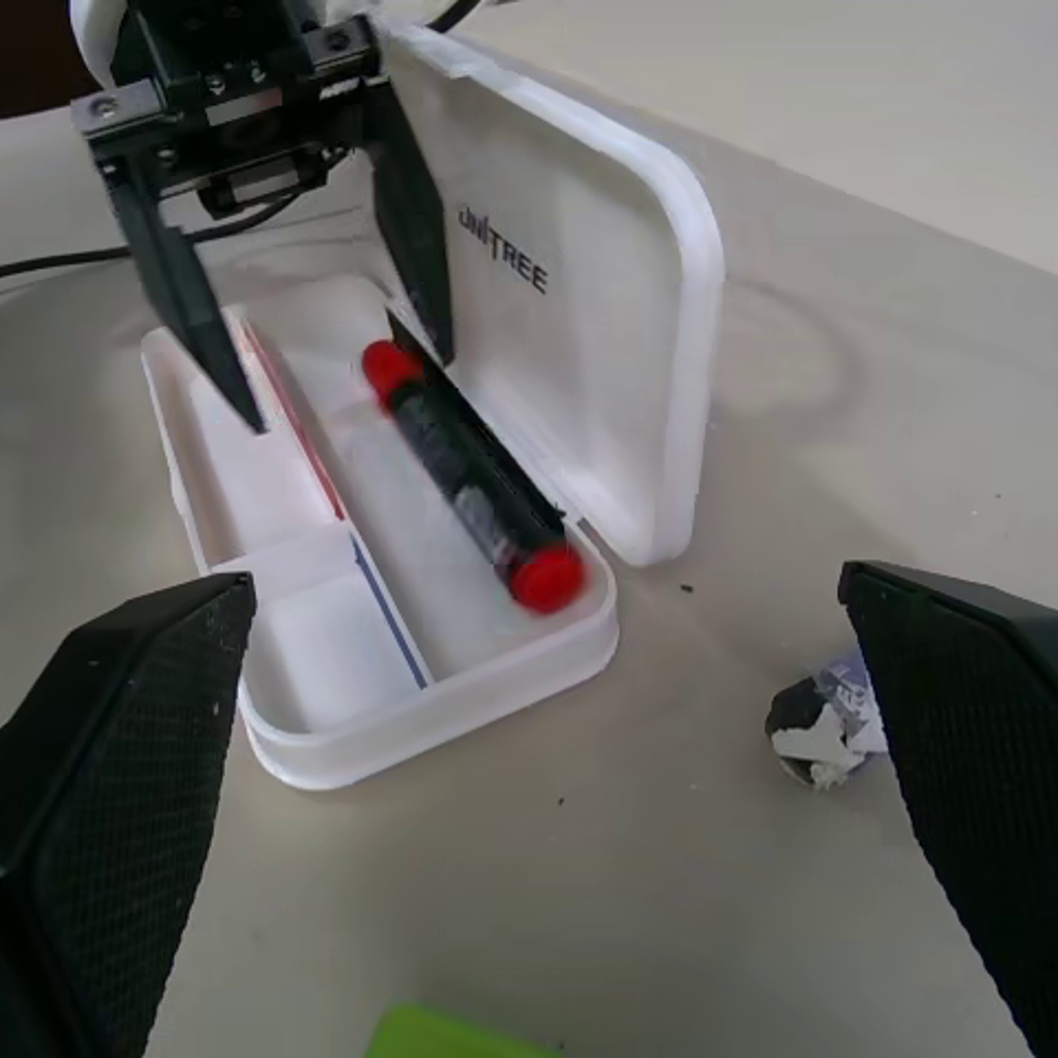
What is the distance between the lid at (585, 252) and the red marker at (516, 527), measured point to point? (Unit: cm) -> It's about 6.5 centimetres.
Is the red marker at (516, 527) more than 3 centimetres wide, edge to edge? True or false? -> False
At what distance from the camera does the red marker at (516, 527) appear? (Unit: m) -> Roughly 0.205 metres from the viewpoint.
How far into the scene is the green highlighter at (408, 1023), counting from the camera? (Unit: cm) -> Its depth is about 14.0 centimetres.
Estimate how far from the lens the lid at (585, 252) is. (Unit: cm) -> Around 17.4 centimetres.
